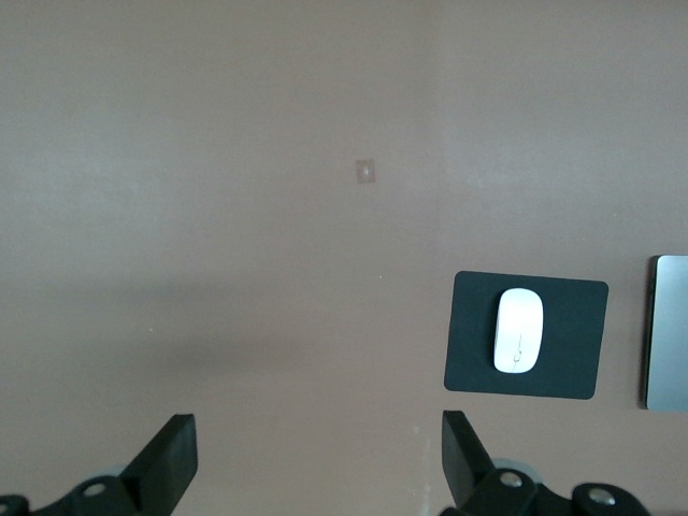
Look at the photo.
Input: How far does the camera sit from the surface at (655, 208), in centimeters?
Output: 54.2
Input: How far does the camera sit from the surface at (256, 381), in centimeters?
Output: 55.6
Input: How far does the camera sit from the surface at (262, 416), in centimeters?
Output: 56.1
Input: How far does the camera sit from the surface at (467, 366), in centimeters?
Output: 55.8
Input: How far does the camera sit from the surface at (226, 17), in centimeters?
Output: 50.9
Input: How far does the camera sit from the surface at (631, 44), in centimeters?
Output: 52.1
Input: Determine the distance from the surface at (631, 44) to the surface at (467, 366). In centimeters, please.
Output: 46.0
